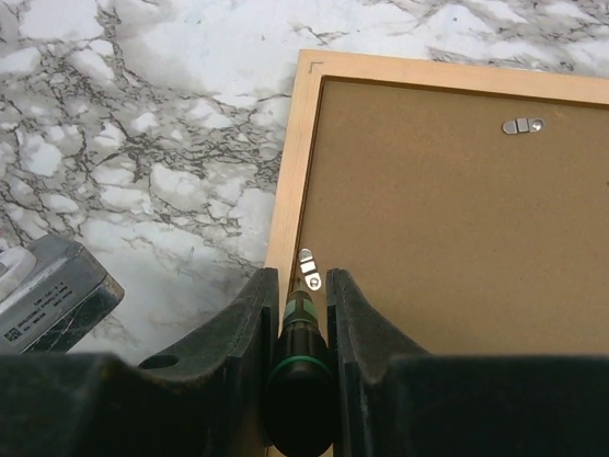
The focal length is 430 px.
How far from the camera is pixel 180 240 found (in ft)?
0.85

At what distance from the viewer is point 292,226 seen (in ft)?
0.76

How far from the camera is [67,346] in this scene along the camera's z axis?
0.14 metres

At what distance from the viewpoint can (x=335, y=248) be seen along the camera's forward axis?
0.775 ft

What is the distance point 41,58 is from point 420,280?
0.919ft

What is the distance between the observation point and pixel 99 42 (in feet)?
0.93

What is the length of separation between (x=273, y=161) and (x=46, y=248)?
14.5 centimetres

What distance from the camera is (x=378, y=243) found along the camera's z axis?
0.768 feet

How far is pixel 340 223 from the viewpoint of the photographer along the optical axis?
0.779 ft

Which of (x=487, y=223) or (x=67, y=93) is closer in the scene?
(x=487, y=223)

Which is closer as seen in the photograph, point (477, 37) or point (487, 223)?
point (487, 223)

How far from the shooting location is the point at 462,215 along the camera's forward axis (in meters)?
0.23

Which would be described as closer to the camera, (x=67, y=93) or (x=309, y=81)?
(x=309, y=81)

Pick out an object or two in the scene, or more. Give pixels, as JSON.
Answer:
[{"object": "green collar", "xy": [301, 362]}, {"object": "small silver turn-clip", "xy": [309, 270]}]

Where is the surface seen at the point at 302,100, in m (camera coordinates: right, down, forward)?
(-0.001, -0.072, 0.241)

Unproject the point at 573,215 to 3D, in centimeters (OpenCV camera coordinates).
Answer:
(14.5, -0.7, 22.3)

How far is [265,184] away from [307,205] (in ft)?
0.11

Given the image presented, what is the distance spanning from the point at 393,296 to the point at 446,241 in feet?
0.14
